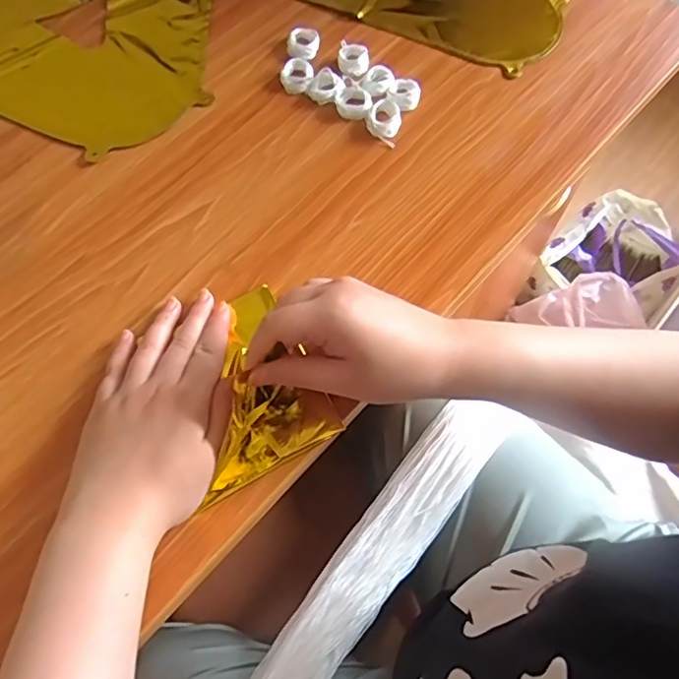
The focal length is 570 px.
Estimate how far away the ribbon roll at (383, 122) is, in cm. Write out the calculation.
Opposite edges: (394, 101), (372, 136)
True size ~ 3.5 cm
Apparent size = sqrt((394 - 372)**2 + (136 - 101)**2) = 41 px
Distance from the camera = focal length * true size / apparent size = 570 * 3.5 / 41 = 48.7 cm
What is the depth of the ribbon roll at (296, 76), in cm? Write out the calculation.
Opposite edges: (296, 57), (296, 95)
True size ~ 3.3 cm
Apparent size = 95 - 57 = 38 px
Distance from the camera = focal length * true size / apparent size = 570 * 3.3 / 38 = 49.5 cm
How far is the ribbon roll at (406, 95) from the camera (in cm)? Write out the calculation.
Opposite edges: (404, 78), (404, 112)
True size ~ 3.0 cm
Apparent size = 112 - 78 = 34 px
Distance from the camera = focal length * true size / apparent size = 570 * 3.0 / 34 = 50.3 cm
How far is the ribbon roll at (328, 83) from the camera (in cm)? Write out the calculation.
Opposite edges: (336, 73), (314, 101)
True size ~ 3.1 cm
Apparent size = sqrt((336 - 314)**2 + (101 - 73)**2) = 36 px
Distance from the camera = focal length * true size / apparent size = 570 * 3.1 / 36 = 49.1 cm
